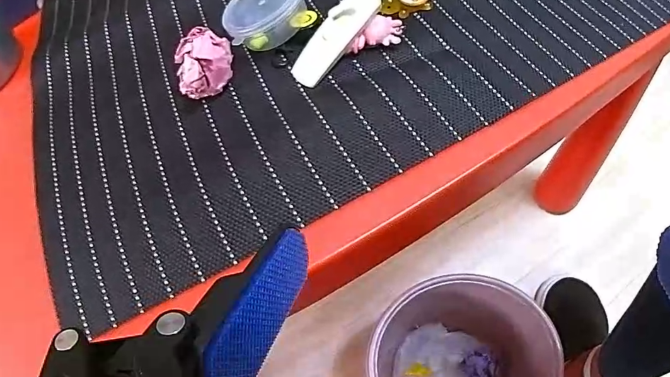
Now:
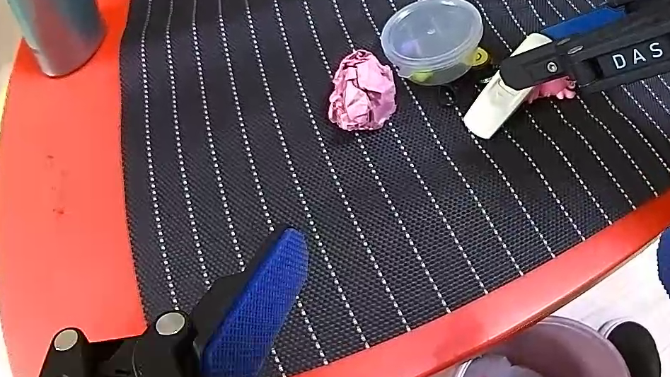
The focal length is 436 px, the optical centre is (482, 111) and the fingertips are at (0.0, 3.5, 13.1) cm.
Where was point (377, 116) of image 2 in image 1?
[213, 81]
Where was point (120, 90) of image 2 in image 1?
[32, 100]
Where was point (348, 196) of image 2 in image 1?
[193, 154]
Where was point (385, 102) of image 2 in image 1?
[219, 68]
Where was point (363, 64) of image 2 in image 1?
[198, 39]
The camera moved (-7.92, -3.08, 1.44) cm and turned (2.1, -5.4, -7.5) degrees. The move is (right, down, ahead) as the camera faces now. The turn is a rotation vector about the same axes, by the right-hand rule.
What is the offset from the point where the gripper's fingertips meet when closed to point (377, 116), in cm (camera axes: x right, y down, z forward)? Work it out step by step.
In image 1: (213, 81)
Lens distortion: too large to triangulate
Depth by eye ≈ 22.0 cm
Right of the camera = (x - centre x) × depth / focal length = (377 - 482) × 22.0 / 436 = -5.3 cm
Down from the camera = (y - centre y) × depth / focal length = (116 - 111) × 22.0 / 436 = 0.3 cm
From the fingertips = (right, down, depth) - fingertips = (-5.3, 0.3, 22.0) - (0.0, 3.5, 13.1) = (-5.3, -3.2, 8.9) cm
If I closed now, would that point be between the fingertips? no
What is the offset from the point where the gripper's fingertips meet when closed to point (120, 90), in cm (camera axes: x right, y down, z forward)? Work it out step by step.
In image 1: (32, 100)
Lens distortion: too large to triangulate
Depth by eye ≈ 20.5 cm
Right of the camera ≈ -22.9 cm
Down from the camera ≈ -1.3 cm
From the fingertips = (right, down, depth) - fingertips = (-22.9, -1.3, 20.5) - (0.0, 3.5, 13.1) = (-22.9, -4.8, 7.4) cm
If I closed now, would that point be between the fingertips? no
